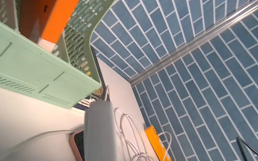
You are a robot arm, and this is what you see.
### Which is closer to the camera if you compare the pink-cased phone at pixel x=76, y=151 and point x=21, y=152? Answer in a sentence.
It's point x=21, y=152.

### camera to point x=239, y=113 longer than camera to point x=23, y=54?
yes

### distance camera point x=13, y=100
(in cm) Tell me briefly.
22.3 centimetres.

### What's the distance from my viewpoint to point x=227, y=82? (in cm) Answer in a sentence.
Its depth is about 71.4 centimetres.

### Distance from the pink-cased phone at pixel x=76, y=151 to point x=174, y=36? (in cm) Tell me briefly.
About 60.0 centimetres, straight-line.

### Find the distance between point x=88, y=121 and the camera. (in cm) Answer in a sentence.
It's about 8.0 centimetres away.

